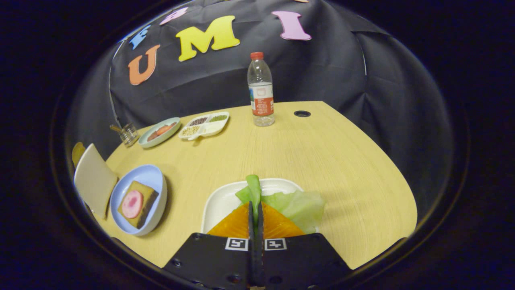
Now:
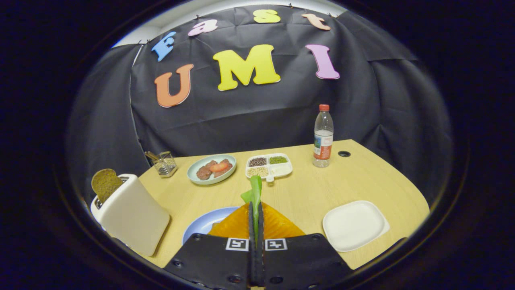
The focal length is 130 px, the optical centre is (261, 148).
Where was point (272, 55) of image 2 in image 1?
[233, 23]
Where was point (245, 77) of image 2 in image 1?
[204, 46]
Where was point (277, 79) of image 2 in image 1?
[236, 43]
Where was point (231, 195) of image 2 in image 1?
[161, 155]
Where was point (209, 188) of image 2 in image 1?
[150, 150]
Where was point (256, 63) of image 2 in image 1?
[215, 32]
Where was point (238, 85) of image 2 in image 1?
[197, 53]
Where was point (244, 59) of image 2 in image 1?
[204, 30]
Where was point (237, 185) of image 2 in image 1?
[170, 146]
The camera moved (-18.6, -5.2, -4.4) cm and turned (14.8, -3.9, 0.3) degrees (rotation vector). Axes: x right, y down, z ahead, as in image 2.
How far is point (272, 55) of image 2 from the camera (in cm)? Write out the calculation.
Same point in image 1: (233, 23)
Lens distortion: too large to triangulate
Depth by eye ~ 54.3 cm
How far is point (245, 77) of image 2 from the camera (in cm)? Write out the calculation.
Same point in image 1: (204, 46)
Lens distortion: too large to triangulate
Depth by eye ~ 60.7 cm
